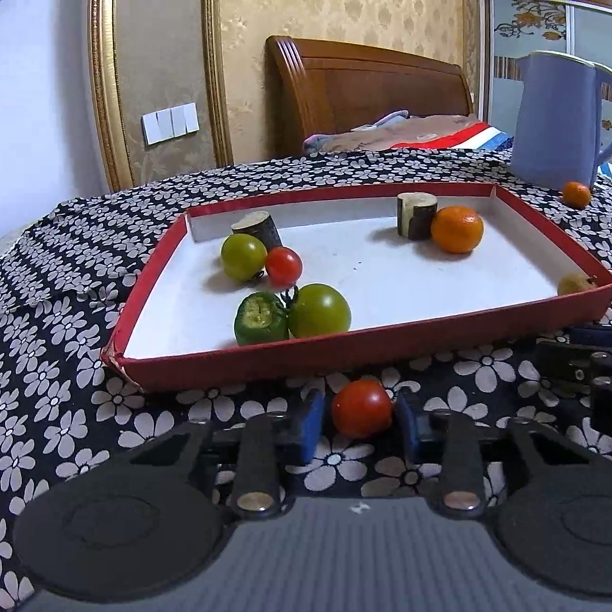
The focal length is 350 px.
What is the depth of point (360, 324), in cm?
21.6
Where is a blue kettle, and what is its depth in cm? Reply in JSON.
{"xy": [559, 118], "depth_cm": 41.9}
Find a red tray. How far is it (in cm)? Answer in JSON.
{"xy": [250, 365], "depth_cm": 16.6}
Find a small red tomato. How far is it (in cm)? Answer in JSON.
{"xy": [283, 266], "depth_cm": 23.9}
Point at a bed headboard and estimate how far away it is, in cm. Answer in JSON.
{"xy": [368, 90], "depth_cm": 132.6}
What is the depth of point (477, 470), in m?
0.071
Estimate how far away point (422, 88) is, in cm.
165.9
